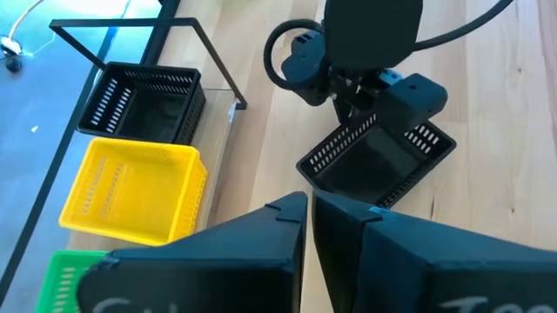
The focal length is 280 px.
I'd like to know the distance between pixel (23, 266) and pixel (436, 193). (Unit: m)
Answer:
roughly 1.868 m
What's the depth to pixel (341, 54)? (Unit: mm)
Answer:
roughly 196 mm
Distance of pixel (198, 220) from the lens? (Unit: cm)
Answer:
roughly 35.4 cm
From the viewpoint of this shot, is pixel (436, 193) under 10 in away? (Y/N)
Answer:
N
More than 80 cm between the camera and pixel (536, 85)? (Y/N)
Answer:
N
